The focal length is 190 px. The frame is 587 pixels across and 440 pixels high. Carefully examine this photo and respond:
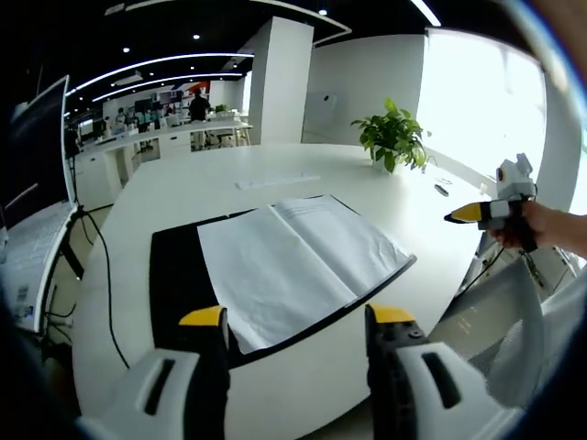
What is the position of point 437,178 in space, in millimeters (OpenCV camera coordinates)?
(983, -292, 1064)

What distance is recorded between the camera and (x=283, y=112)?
267.3 cm

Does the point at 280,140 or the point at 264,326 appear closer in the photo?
the point at 264,326

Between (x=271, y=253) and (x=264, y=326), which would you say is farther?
(x=271, y=253)

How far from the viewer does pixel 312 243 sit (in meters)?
0.363

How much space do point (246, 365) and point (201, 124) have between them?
320.0 cm

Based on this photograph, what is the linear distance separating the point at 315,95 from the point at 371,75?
1188mm

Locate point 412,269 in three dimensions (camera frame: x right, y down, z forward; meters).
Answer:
(0.235, 0.099, 0.332)

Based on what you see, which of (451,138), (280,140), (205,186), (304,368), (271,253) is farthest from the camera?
(280,140)

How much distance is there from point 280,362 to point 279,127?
10.057ft

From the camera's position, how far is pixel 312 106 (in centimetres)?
326.9

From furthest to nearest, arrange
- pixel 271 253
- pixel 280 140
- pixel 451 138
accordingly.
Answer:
pixel 280 140 → pixel 451 138 → pixel 271 253

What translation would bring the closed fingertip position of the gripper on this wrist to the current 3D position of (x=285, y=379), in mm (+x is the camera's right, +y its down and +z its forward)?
(-15, 124, 51)

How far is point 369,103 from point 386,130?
2.278 m

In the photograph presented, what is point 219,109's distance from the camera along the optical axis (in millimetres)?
4303

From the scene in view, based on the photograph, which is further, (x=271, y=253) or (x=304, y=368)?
(x=271, y=253)

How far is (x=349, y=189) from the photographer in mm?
637

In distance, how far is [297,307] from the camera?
0.250m

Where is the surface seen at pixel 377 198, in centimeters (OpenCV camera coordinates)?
(27.2, -7.3, 60.4)

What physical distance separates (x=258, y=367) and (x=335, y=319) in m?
0.124

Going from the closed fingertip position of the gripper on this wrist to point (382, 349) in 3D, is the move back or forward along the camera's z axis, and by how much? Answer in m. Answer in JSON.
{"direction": "back", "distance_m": 0.059}

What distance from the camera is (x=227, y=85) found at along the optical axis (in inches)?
205.52

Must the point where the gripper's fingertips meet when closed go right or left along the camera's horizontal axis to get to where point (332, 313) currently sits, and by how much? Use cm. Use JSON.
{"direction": "right", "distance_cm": 4.8}

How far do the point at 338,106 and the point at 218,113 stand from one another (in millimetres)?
2796

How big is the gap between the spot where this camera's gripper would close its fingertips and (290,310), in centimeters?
14.7

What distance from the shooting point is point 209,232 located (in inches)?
14.78

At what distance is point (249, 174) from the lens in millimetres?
670
